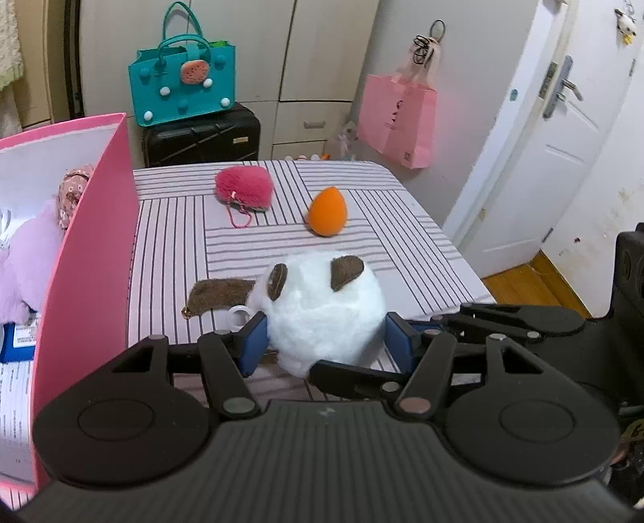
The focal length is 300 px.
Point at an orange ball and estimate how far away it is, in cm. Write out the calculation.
Location: (327, 211)
Opposite edges: (312, 229), (343, 198)
Size in pixels = sqrt((343 - 312)^2 + (229 - 198)^2) = 44 px
True size: about 4.4 cm
Distance from the camera = focal length * true size / size in pixels = 300 * 4.4 / 44 = 30.0 cm
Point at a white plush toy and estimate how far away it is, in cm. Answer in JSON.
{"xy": [323, 302], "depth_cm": 14.1}
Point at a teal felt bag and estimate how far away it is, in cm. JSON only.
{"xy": [177, 82], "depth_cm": 63.6}
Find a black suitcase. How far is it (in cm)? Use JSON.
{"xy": [229, 135], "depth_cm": 78.7}
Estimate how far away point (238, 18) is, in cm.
71.4
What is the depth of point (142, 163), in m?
0.88
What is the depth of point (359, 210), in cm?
35.8
